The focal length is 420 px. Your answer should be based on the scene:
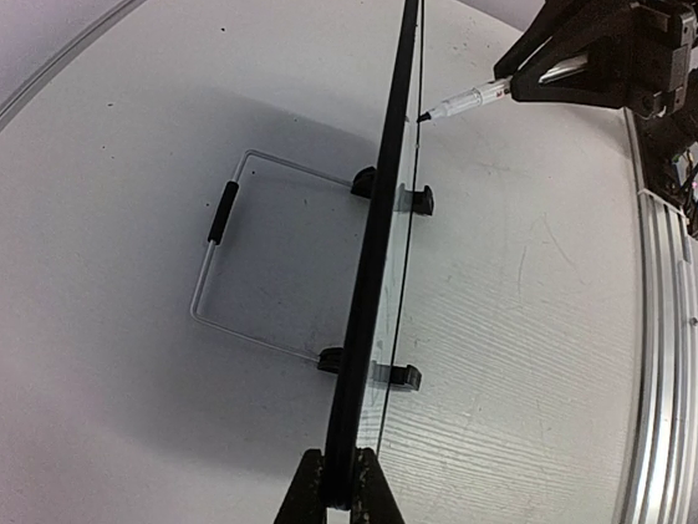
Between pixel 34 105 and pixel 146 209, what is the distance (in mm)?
212

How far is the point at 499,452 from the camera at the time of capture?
29.7 centimetres

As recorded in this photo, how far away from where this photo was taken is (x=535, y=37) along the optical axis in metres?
0.195

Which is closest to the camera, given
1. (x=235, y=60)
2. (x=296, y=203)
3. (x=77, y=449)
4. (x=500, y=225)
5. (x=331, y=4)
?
(x=77, y=449)

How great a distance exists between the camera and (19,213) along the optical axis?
29.5 centimetres

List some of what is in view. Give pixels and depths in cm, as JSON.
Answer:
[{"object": "whiteboard", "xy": [372, 268], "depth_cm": 9.2}]

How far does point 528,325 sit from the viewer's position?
352 mm

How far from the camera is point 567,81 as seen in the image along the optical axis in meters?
0.198

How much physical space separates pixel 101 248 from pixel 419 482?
30.3cm

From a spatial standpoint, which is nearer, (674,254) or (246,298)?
(246,298)

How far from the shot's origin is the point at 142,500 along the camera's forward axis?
9.12 inches

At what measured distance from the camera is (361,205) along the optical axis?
0.370m

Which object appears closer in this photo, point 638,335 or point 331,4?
point 638,335

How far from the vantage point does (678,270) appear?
415 millimetres

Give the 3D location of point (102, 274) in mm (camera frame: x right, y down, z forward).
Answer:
(-192, 11, 293)

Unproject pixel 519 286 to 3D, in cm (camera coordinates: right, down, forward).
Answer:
(15.6, 2.3, 36.7)

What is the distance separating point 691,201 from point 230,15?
69.9 centimetres

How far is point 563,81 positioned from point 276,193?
0.799 ft
